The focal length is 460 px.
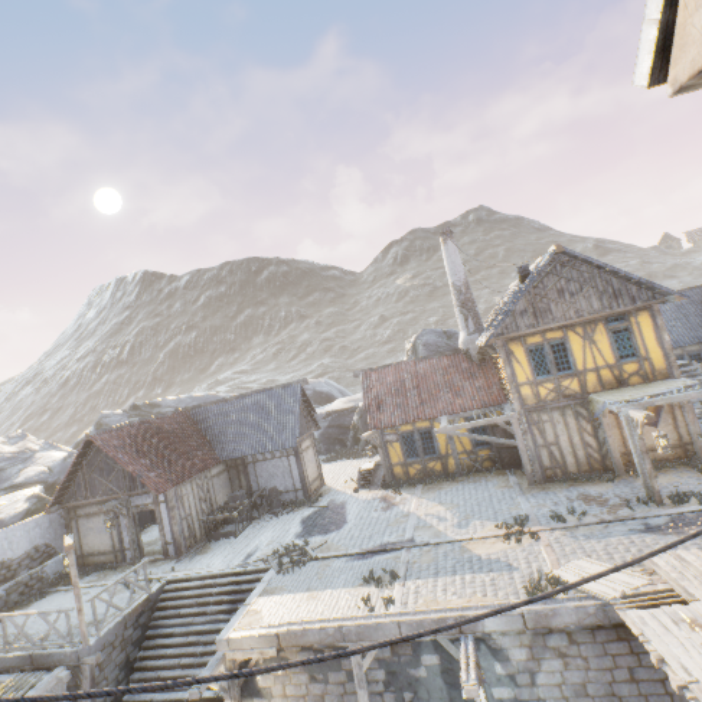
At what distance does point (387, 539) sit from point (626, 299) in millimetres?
12670

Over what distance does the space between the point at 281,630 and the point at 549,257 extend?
15.5 metres

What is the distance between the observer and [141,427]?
22.6 m

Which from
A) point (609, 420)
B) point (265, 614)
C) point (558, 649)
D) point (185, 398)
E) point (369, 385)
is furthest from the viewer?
point (185, 398)

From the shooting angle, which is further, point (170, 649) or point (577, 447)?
point (577, 447)

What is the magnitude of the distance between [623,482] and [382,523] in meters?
8.81

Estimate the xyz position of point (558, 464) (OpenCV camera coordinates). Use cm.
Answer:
(804, 437, 1923)

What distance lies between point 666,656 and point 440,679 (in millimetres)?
5084

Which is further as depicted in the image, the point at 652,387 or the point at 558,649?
the point at 652,387

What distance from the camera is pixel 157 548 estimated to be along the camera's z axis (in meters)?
21.8

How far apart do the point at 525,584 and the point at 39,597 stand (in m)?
18.3

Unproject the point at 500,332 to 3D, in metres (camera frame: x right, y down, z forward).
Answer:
(5.98, -0.84, 19.24)

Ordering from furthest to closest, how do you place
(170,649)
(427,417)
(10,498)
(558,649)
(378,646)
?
(10,498), (427,417), (170,649), (558,649), (378,646)

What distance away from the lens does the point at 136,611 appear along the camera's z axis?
52.0 feet

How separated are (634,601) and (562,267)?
12.0 m

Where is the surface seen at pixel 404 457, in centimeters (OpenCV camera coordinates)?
(251, 515, 2345)

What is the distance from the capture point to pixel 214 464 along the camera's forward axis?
2335 cm

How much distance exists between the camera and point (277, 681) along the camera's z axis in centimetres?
1253

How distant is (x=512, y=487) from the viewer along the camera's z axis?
19.7 metres

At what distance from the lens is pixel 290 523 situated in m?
21.2

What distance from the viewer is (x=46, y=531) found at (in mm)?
20370

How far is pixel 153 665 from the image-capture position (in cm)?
1525

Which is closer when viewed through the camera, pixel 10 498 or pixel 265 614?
pixel 265 614
